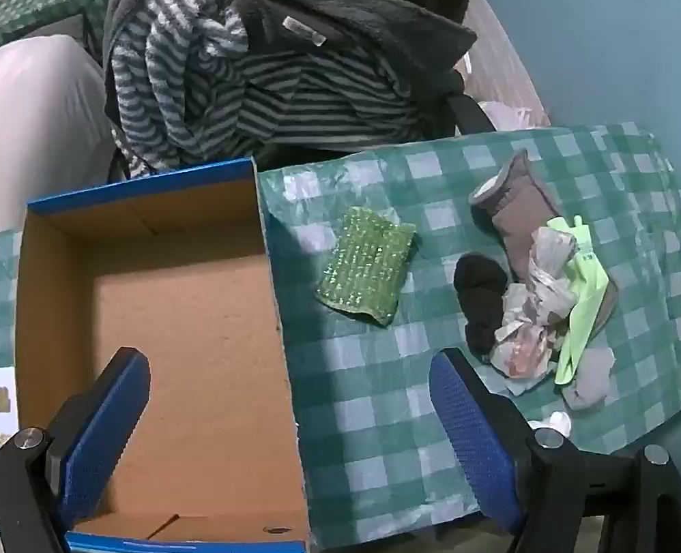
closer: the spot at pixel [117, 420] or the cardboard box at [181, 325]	the spot at pixel [117, 420]
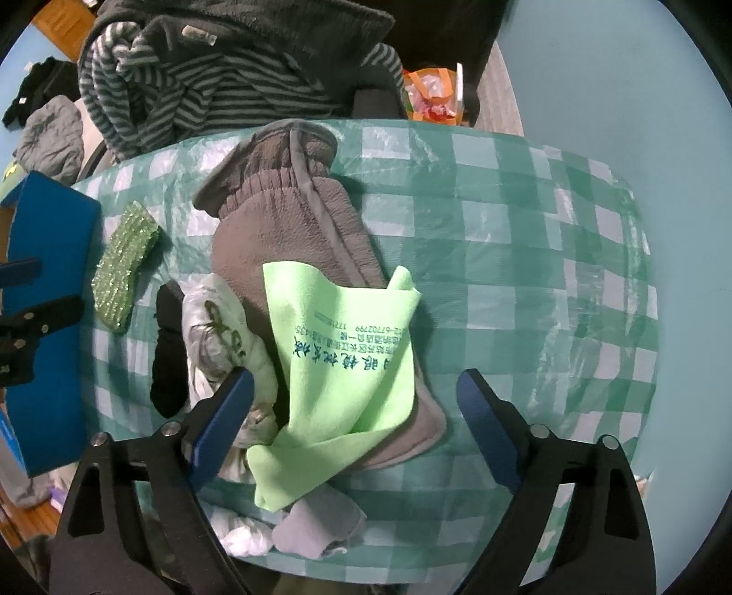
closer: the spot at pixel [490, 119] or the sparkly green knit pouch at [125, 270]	the sparkly green knit pouch at [125, 270]
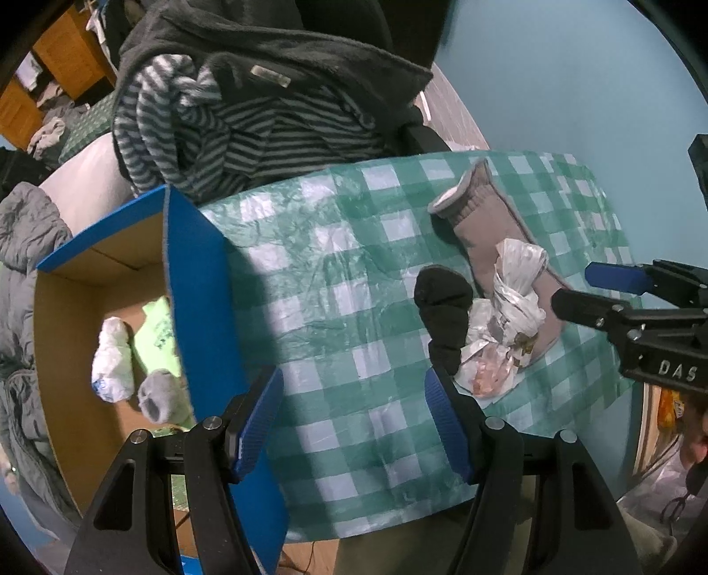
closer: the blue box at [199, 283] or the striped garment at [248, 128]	the blue box
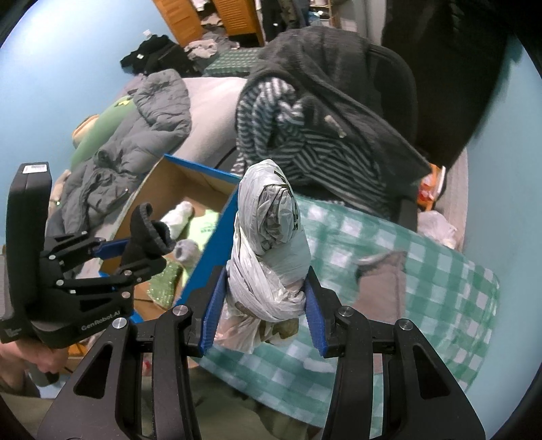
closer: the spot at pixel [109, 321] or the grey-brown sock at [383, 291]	the spot at pixel [109, 321]
